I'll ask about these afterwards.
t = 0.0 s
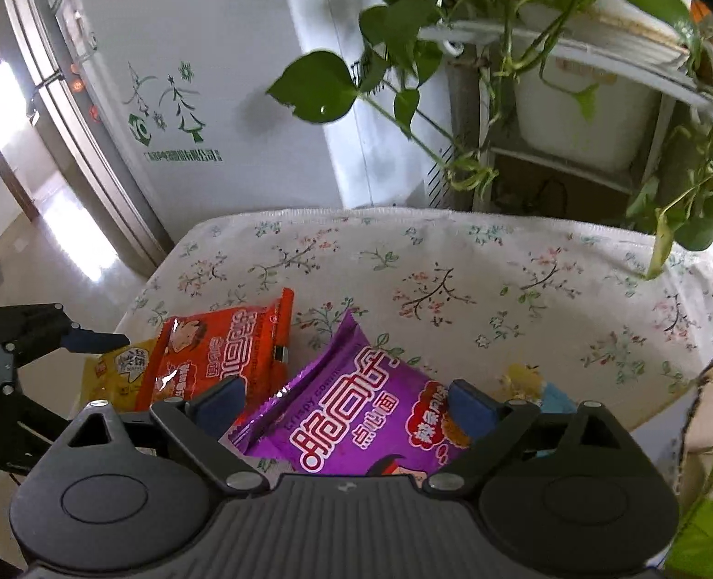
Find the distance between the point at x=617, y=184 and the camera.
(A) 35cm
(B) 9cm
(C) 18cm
(A)
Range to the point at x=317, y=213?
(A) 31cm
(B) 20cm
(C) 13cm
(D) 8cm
(A)
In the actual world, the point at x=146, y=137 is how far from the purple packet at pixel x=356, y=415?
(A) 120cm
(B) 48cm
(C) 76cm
(B)
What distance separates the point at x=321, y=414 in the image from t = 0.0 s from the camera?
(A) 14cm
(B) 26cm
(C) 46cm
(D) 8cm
(A)
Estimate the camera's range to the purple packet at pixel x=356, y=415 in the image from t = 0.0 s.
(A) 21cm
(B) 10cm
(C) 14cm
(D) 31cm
(C)
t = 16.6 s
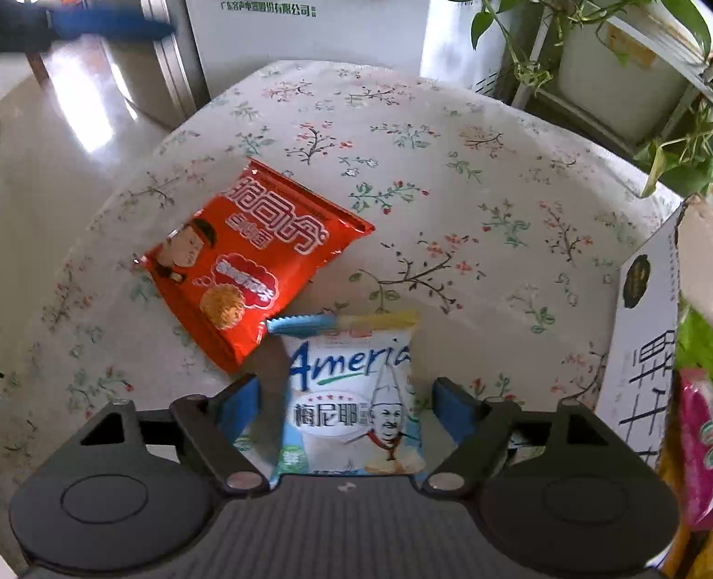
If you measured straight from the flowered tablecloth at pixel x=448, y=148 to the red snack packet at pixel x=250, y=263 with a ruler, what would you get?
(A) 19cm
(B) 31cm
(A)
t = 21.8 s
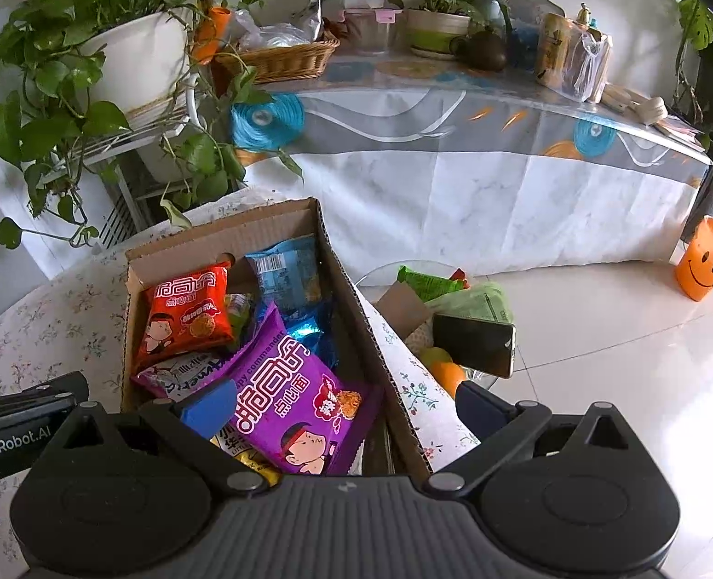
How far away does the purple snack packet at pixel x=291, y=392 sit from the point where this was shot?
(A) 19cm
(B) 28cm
(A)
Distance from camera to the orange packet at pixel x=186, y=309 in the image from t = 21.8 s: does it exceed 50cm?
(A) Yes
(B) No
(B)
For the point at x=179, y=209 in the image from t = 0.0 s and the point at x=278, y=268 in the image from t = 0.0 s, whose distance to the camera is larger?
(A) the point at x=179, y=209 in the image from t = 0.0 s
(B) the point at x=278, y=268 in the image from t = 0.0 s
(A)
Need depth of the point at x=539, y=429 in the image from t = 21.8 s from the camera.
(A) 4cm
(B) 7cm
(B)
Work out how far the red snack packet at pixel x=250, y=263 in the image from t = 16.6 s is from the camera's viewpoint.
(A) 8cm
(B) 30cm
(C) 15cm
(C)
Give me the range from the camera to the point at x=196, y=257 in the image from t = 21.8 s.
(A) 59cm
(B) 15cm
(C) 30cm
(C)
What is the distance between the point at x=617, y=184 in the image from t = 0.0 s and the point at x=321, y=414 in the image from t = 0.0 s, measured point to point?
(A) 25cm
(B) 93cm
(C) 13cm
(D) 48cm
(D)
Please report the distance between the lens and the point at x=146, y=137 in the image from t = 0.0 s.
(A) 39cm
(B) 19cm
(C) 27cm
(A)
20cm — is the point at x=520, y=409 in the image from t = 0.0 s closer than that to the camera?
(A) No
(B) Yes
(B)
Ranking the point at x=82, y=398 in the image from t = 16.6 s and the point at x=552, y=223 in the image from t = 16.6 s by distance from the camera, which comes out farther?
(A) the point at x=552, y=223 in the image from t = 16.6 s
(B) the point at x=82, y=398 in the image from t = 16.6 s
(A)
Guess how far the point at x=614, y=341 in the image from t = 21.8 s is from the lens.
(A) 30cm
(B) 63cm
(B)
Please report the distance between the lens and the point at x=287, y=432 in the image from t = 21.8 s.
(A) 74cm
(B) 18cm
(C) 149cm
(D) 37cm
(B)
